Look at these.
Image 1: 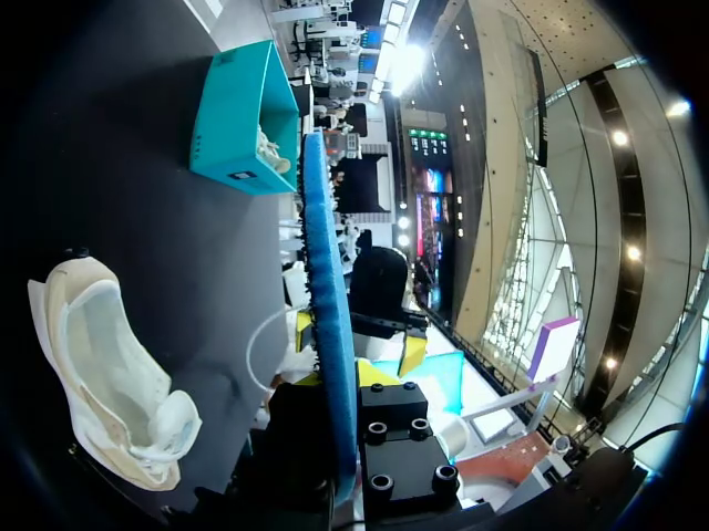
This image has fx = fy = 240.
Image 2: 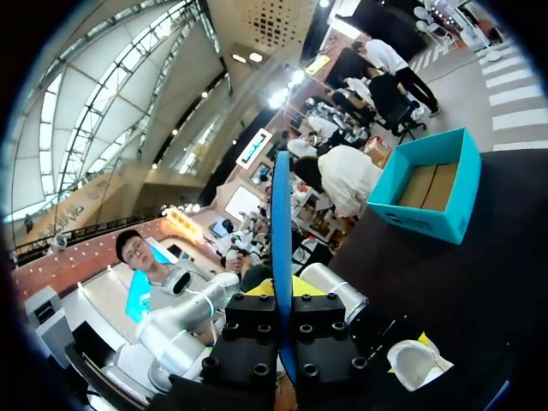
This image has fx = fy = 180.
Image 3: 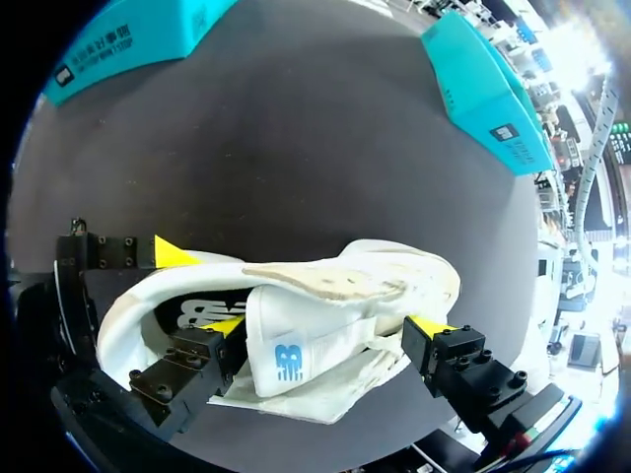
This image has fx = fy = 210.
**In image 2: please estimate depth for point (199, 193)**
Roughly 7.0 m from the viewpoint.

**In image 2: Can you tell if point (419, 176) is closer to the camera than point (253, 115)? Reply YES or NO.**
YES

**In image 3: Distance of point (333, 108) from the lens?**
Point (333, 108) sits about 0.2 m away.

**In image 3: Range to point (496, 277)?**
Its depth is about 0.3 m.

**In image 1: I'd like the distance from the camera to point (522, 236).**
Maybe 4.5 m.

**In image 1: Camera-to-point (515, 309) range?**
4.8 m, roughly.

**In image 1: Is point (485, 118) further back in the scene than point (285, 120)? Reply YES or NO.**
YES

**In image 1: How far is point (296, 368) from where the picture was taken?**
1.2 m from the camera.

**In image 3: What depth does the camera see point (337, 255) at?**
It's roughly 0.2 m from the lens.

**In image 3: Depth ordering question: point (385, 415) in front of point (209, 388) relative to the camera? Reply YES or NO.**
NO

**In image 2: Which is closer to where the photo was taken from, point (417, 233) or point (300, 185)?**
Point (417, 233) is closest.

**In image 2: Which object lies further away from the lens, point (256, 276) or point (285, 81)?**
The farther one is point (285, 81).

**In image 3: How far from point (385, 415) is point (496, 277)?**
Around 0.3 m.

